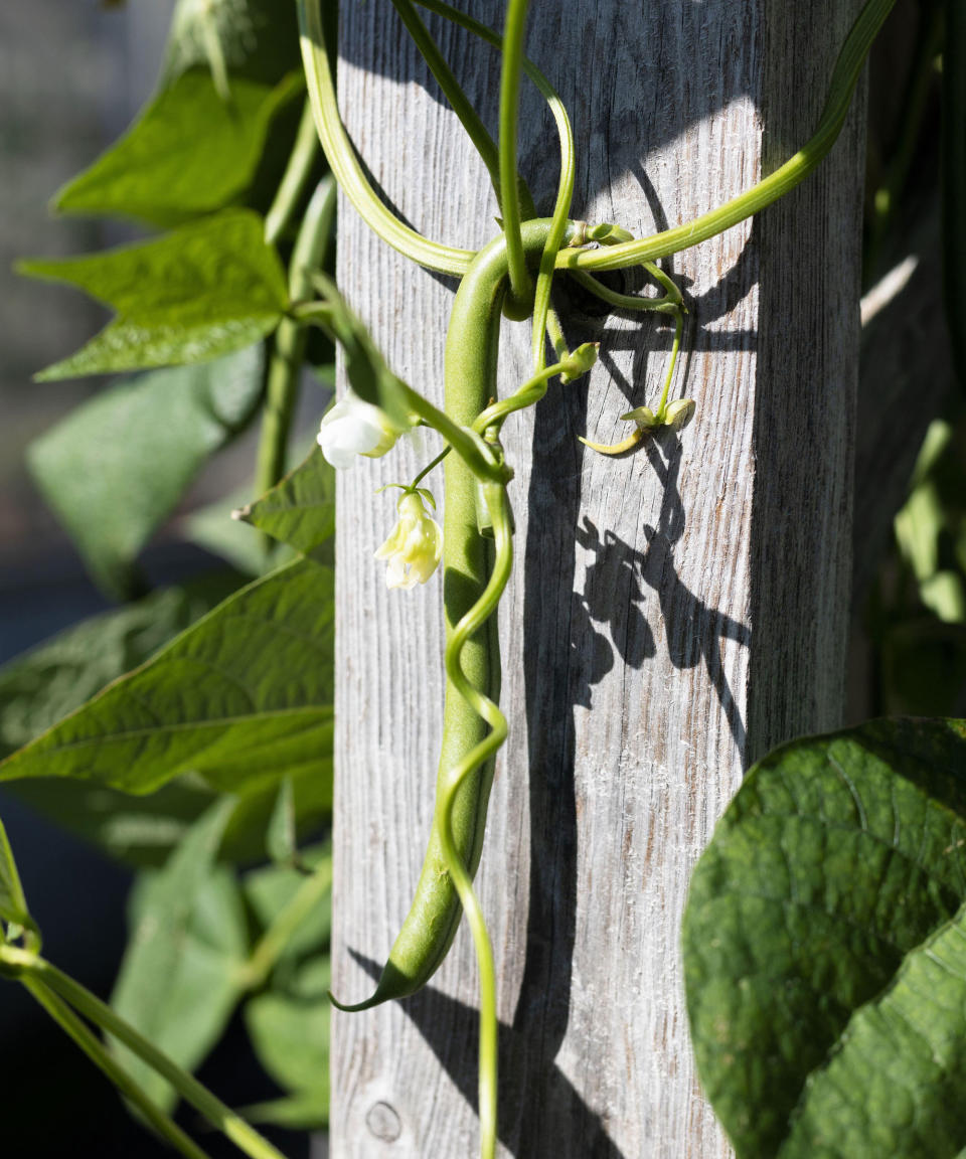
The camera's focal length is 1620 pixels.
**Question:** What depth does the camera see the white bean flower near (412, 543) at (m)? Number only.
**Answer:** 0.302

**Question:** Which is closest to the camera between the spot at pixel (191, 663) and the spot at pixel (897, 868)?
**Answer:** spot at pixel (897, 868)

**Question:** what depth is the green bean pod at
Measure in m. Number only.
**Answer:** 0.308

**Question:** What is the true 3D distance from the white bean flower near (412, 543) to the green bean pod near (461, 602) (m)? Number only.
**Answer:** 0.015

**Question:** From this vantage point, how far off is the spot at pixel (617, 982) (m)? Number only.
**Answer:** 0.342

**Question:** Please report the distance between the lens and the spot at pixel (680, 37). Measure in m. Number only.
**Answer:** 0.315

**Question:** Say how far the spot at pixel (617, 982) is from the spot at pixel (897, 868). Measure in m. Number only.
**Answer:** 0.068

